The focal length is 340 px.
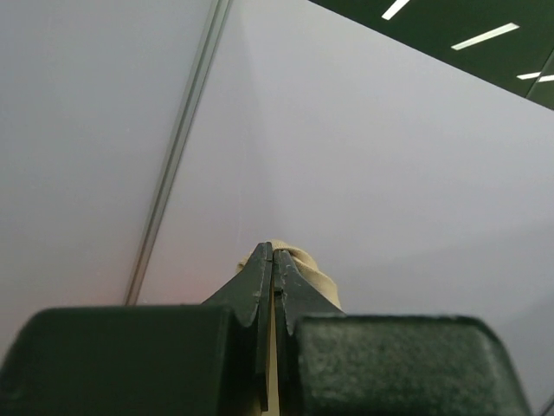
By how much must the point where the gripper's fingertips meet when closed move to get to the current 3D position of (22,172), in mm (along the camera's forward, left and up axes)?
(288, 333, 70)

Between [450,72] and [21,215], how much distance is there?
822 millimetres

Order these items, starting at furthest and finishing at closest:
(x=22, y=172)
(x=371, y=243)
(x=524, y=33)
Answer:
(x=524, y=33)
(x=371, y=243)
(x=22, y=172)

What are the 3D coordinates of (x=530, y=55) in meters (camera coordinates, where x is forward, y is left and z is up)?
(2.213, -1.670, 1.034)

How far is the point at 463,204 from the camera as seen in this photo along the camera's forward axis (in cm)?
79.3

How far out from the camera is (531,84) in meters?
2.23

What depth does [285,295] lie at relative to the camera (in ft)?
0.27

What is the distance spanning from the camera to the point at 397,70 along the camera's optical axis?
72.3cm

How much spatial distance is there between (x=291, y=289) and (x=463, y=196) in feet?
2.69

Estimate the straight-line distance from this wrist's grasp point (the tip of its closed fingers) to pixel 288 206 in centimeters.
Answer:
67.7

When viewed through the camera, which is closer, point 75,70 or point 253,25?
point 75,70

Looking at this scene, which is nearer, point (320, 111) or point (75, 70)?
point (75, 70)

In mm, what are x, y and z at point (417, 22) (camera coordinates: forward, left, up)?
(2238, -934, 1260)

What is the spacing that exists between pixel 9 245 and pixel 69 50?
0.27 m

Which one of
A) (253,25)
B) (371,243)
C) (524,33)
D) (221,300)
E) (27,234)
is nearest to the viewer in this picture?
(221,300)

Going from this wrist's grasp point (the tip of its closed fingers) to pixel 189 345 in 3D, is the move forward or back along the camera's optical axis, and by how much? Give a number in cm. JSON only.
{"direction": "back", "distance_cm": 11.2}

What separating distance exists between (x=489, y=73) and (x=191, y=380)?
283.5cm

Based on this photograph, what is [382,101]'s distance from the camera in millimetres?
742

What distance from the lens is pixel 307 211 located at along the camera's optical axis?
825 mm

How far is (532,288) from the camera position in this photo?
837 millimetres

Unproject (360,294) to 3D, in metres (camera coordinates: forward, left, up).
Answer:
(0.880, -0.215, -0.217)

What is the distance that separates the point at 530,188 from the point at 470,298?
0.30 meters

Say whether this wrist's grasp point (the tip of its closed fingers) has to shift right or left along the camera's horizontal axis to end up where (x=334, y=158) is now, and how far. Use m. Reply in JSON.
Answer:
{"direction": "right", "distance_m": 0.133}

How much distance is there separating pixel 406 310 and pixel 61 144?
0.84 metres

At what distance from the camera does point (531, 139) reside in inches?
29.16

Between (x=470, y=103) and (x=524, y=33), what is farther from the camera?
(x=524, y=33)

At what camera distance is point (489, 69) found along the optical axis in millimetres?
2268
